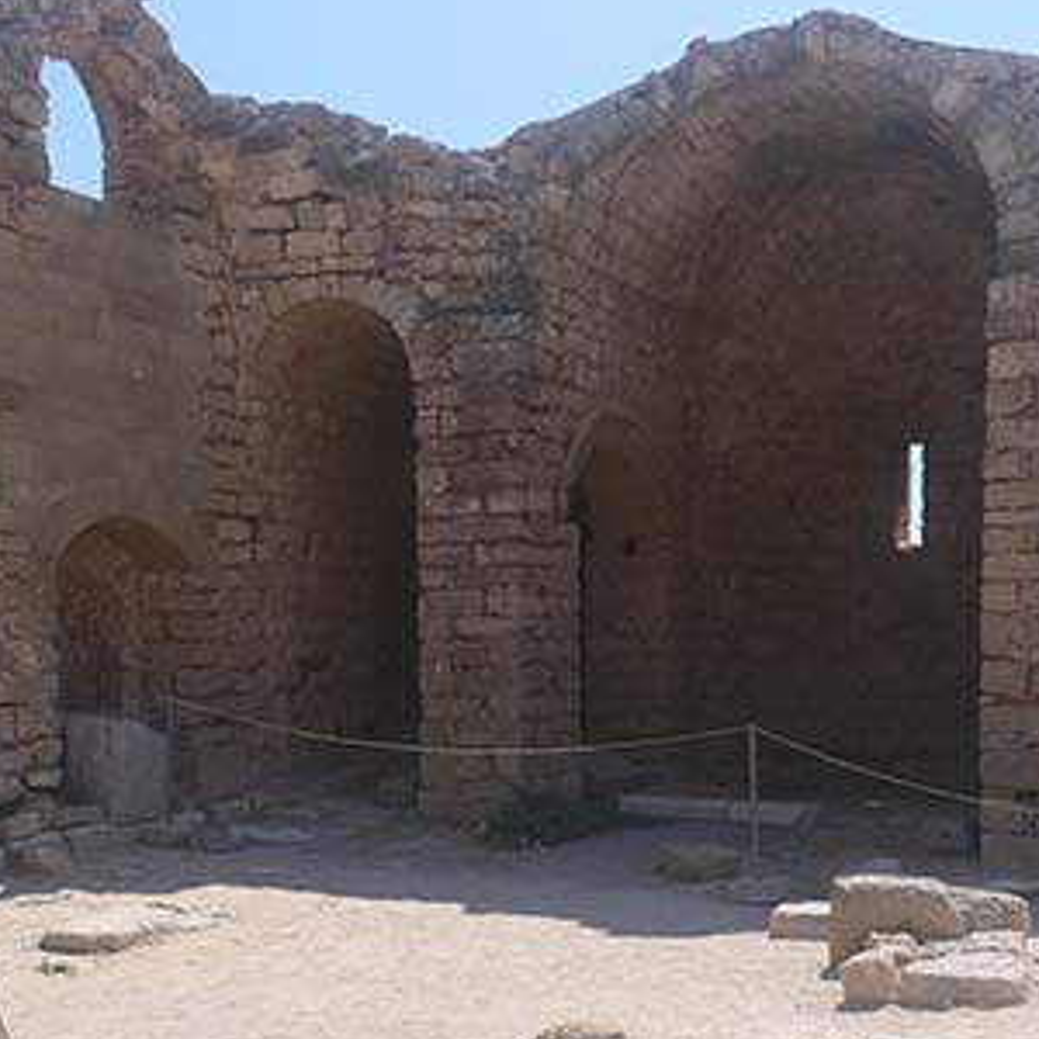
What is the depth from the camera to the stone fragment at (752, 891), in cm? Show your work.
Edges: (724, 889), (789, 892)
Actual size parallel to the image plane ≈ 40.2 cm
Size in the image = √((789 - 724)² + (892 - 889)²) = 65 px
Focal length ≈ 1620 px
Depth = focal length × actual size / size in the image = 1620 × 40.2 / 65 = 1001.9 cm
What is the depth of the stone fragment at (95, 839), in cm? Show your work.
Edges: (68, 844), (127, 833)
Actual size parallel to the image plane ≈ 43.9 cm
Size in the image = √((127 - 68)² + (844 - 833)²) = 60 px
Depth = focal length × actual size / size in the image = 1620 × 43.9 / 60 = 1185.3 cm
